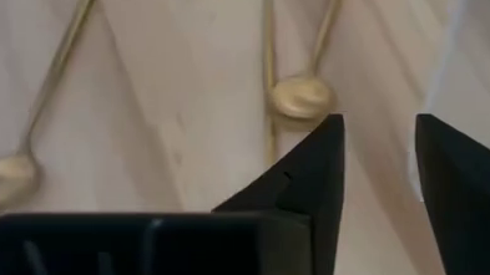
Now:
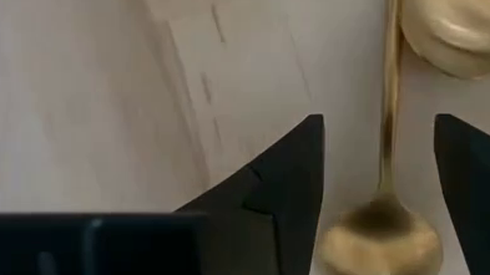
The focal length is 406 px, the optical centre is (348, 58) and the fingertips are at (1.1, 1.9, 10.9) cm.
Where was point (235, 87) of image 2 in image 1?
[193, 157]
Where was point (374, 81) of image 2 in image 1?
[262, 148]
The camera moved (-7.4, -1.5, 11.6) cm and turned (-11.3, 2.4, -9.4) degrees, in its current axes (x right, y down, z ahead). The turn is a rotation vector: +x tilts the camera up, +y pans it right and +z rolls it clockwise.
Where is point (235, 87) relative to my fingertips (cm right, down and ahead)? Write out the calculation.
In image 1: (193, 157)
Lens distortion: small
Without the rotation = (193, 157) rotated by (11.3, -2.4, 9.4) degrees = (169, 49)
Shift in x = 169 - 235 = -66 px
Pixels from centre = 169 - 348 = -179 px
Depth = (focal length × move right - pixels from centre × move ahead) / shift = (406 × (-7.4) - (-179) × 11.6) / (-66) = (-3004.4 - (-2076.4)) / (-66) = -928 / (-66) = 14.1 cm
Right of the camera = (x - centre x) × depth / focal length = (235 - 348) × 14.1 / 406 = -3.9 cm
Down from the camera = (y - centre y) × depth / focal length = (87 - 58) × 14.1 / 406 = 1.0 cm
Offset = (right, down, depth) - fingertips = (-3.9, 1.0, 14.1) - (1.1, 1.9, 10.9) = (-5.0, -0.9, 3.2) cm
If I closed now, would that point be between the fingertips? no
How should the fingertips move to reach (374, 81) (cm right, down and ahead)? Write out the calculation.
In image 1: (262, 148)
Lens distortion: small
Without the rotation = (262, 148) rotated by (11.3, -2.4, 9.4) degrees = (239, 51)
Shift in x = 239 - 374 = -135 px
Pixels from centre = 239 - 348 = -109 px
Depth = (focal length × move right - pixels from centre × move ahead) / shift = (406 × (-7.4) - (-109) × 11.6) / (-135) = (-3004.4 - (-1264.4)) / (-135) = -1740 / (-135) = 12.9 cm
Right of the camera = (x - centre x) × depth / focal length = (374 - 348) × 12.9 / 406 = 0.8 cm
Down from the camera = (y - centre y) × depth / focal length = (81 - 58) × 12.9 / 406 = 0.7 cm
Offset = (right, down, depth) - fingertips = (0.8, 0.7, 12.9) - (1.1, 1.9, 10.9) = (-0.3, -1.2, 2.0) cm
If I closed now, would that point be between the fingertips? no
